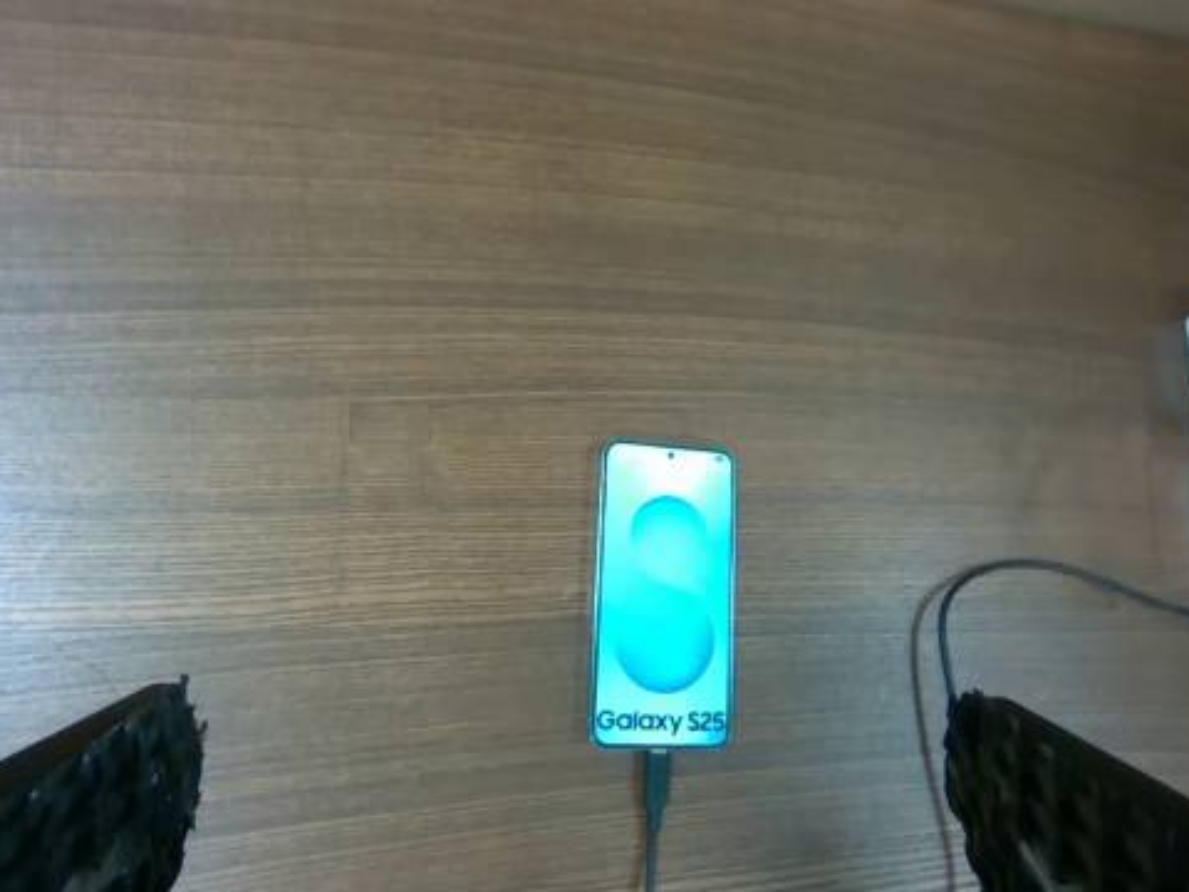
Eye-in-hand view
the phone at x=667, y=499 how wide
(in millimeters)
70 mm
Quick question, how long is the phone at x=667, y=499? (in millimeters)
146 mm
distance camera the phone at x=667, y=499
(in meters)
0.403 m
